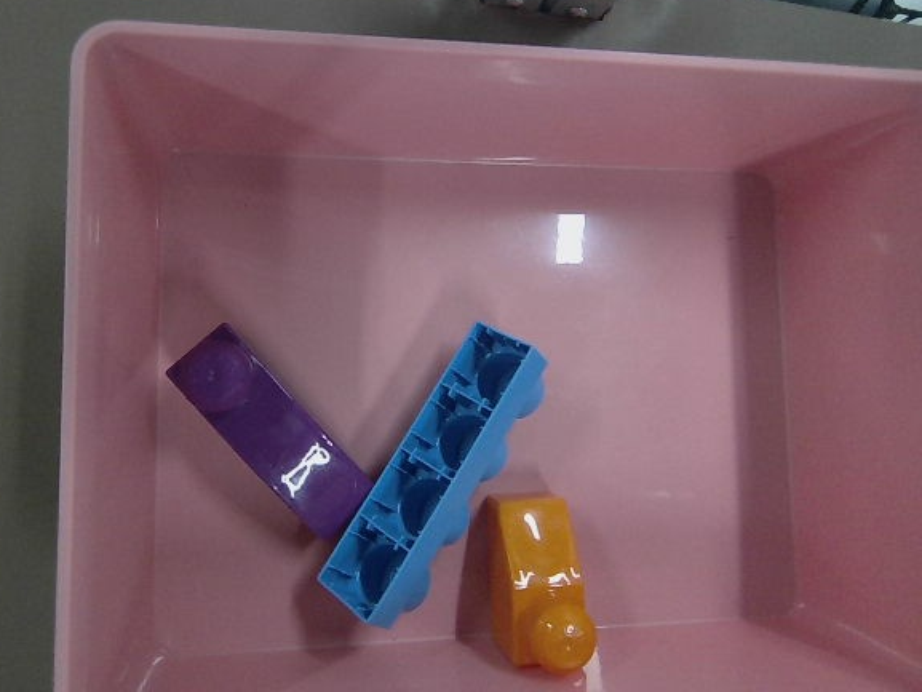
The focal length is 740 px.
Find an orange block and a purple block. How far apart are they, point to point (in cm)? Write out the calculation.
Orange block: pixel (544, 627), depth ≈ 29.4 cm
Purple block: pixel (267, 427), depth ≈ 30.5 cm
Gap in the image plane ≈ 13.6 cm
Depth gap = 30.5 - 29.4 = 1.1 cm
Distance = √(gap in the image plane² + depth gap²) = √(13.6² + 1.1²) = 13.6 cm
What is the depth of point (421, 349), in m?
0.350
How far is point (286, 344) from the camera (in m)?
0.340
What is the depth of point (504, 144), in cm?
34.9
